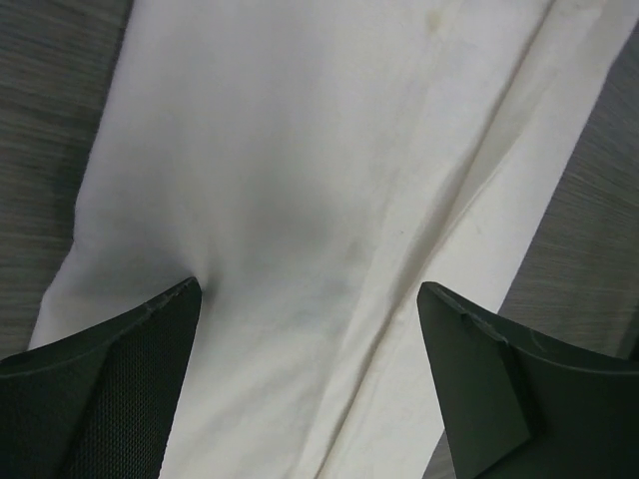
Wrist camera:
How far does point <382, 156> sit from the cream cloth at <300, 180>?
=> 4.3 centimetres
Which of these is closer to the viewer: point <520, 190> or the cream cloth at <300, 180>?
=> the cream cloth at <300, 180>
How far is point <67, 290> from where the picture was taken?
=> 12.7 centimetres
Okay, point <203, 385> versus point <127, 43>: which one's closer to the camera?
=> point <127, 43>
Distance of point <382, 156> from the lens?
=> 17.8 centimetres
